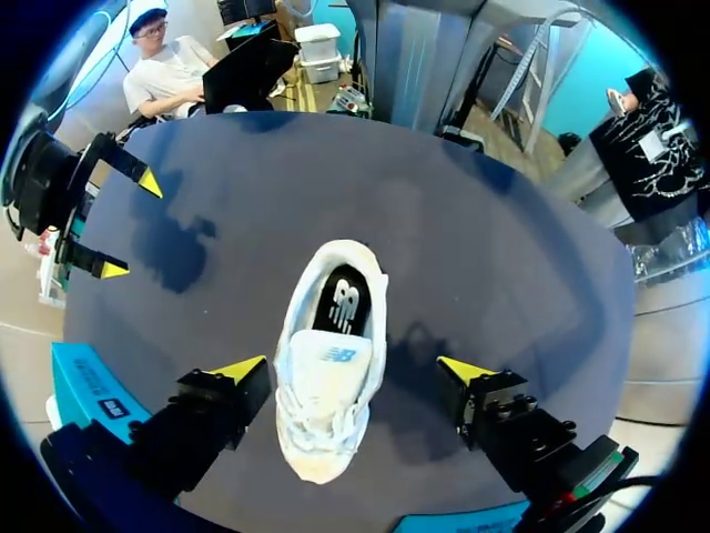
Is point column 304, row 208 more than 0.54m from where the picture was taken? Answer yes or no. No
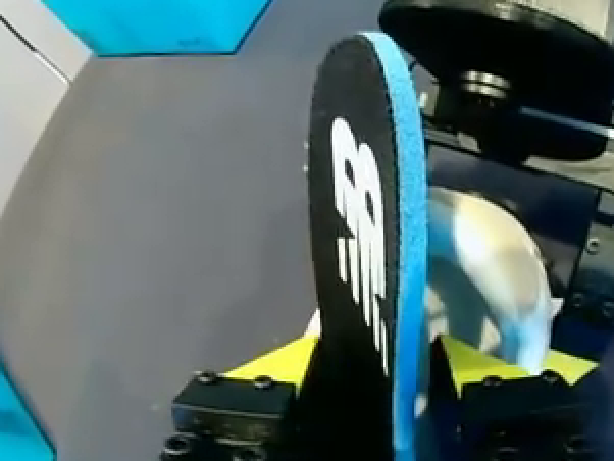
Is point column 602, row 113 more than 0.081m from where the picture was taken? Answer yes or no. Yes
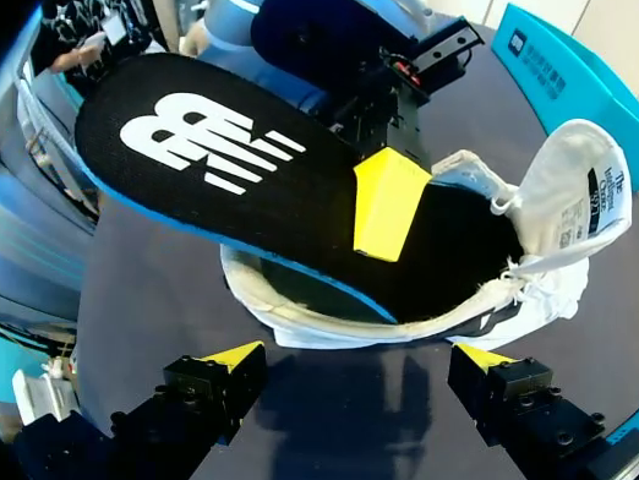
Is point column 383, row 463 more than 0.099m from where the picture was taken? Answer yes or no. Yes
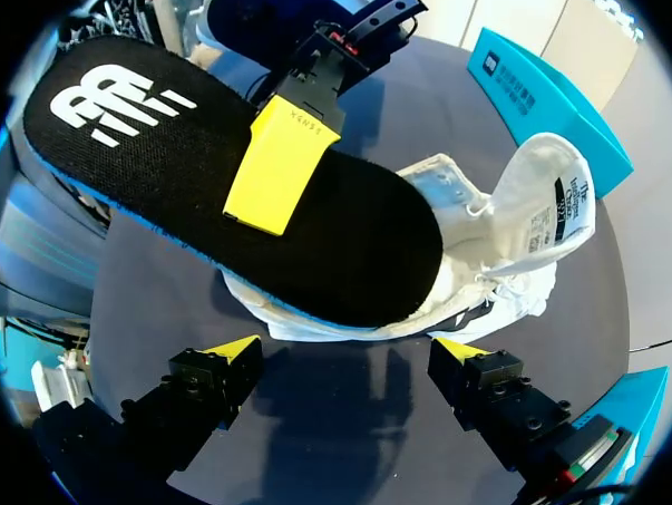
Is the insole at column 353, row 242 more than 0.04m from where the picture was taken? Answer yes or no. Yes
